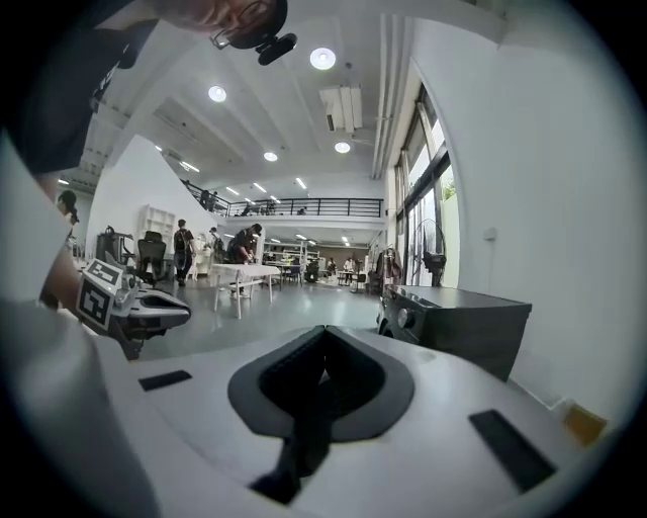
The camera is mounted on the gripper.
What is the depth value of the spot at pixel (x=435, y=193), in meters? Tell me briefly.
The depth is 2.1 meters.
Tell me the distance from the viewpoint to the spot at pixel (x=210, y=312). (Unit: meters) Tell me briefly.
About 1.9 meters from the camera.
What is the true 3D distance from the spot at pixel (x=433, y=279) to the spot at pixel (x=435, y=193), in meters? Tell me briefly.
About 1.6 meters, straight-line.
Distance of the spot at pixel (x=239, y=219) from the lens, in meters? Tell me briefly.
Close to 6.0 meters.
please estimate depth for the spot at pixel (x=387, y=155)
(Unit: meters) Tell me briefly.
4.4 meters from the camera.
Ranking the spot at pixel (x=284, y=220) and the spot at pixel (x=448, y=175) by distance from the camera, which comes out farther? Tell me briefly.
The spot at pixel (x=284, y=220) lies farther out.
